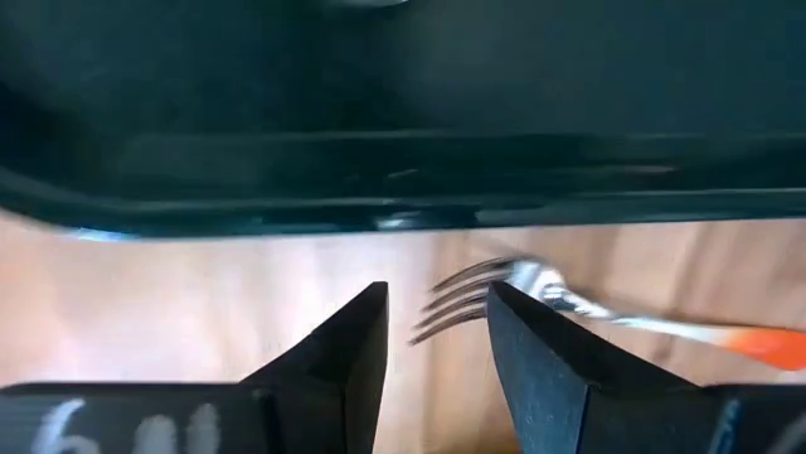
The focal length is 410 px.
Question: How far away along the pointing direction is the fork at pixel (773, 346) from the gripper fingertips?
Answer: 2.4 in from the fingertips.

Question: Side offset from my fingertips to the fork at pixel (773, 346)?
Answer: Just about 6.3 in right.

